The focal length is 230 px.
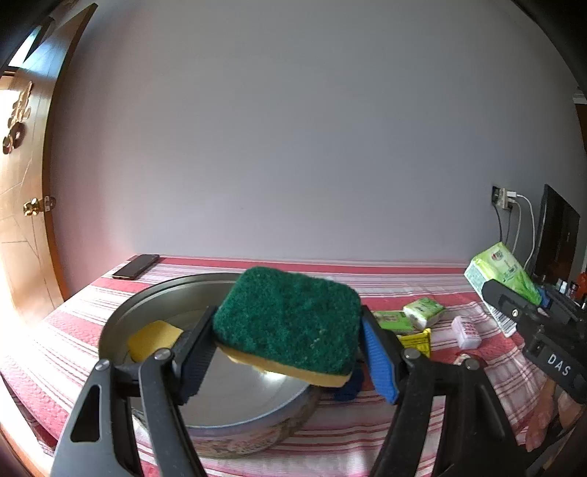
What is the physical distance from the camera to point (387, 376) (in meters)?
0.067

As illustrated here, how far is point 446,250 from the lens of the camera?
0.618 m

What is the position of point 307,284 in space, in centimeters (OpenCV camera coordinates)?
(1.1, 1.7, 11.4)

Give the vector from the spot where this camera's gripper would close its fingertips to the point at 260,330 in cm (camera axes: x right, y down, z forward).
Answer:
(-1.1, 0.0, -3.7)

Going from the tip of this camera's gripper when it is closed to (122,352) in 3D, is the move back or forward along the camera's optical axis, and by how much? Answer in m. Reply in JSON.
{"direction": "forward", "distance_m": 0.062}

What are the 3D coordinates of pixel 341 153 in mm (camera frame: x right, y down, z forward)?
(140, -252, 530)

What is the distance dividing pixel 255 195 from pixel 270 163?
0.091 metres

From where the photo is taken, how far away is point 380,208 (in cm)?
57.6

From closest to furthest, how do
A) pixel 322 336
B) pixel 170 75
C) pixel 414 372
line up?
pixel 414 372 → pixel 322 336 → pixel 170 75

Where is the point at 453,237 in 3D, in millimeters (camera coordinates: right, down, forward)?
(563, -48, 605)

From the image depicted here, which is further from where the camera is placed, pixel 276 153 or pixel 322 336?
pixel 276 153

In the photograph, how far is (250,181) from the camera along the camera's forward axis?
1.804ft

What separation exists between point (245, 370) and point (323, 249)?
0.428 m

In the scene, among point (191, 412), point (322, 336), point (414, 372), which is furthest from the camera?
point (191, 412)

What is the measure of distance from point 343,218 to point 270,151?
10.21 inches

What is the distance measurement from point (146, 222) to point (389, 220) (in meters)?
0.713

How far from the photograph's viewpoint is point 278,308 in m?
0.102

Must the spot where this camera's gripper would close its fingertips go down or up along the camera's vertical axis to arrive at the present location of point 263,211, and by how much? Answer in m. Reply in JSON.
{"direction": "up", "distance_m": 0.137}

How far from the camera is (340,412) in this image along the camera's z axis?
6.98 inches

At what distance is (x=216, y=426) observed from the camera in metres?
0.105

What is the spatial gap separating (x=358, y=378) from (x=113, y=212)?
77.6 centimetres

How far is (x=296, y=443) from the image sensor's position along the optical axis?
145 millimetres

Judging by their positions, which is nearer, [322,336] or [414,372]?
[414,372]

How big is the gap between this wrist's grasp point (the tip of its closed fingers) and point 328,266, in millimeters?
445

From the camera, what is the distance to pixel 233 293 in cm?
11.1

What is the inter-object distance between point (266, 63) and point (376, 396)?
2.374 ft
